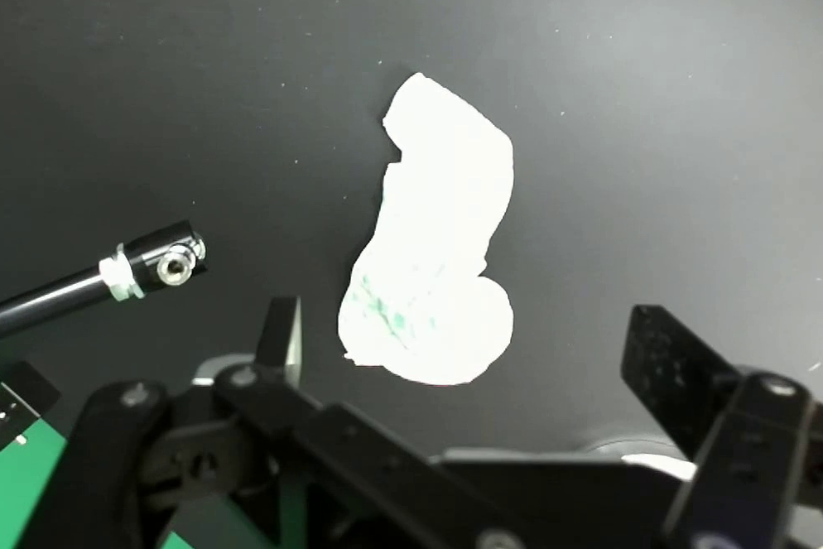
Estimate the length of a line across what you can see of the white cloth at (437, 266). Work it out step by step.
Actual size: about 22.7 cm
Opposite edges: (412, 381), (474, 108)
Size in the image = sqrt((474 - 412)^2 + (381 - 108)^2) = 280 px
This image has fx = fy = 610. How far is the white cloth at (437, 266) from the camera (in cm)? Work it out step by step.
Depth = focal length * actual size / size in the image = 610 * 22.7 / 280 = 49.5 cm
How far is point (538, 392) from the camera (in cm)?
51.1
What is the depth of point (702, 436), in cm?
12.7
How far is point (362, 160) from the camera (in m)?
0.46
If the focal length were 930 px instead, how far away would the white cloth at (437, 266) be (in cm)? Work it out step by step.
Depth = focal length * actual size / size in the image = 930 * 22.7 / 280 = 75.4 cm
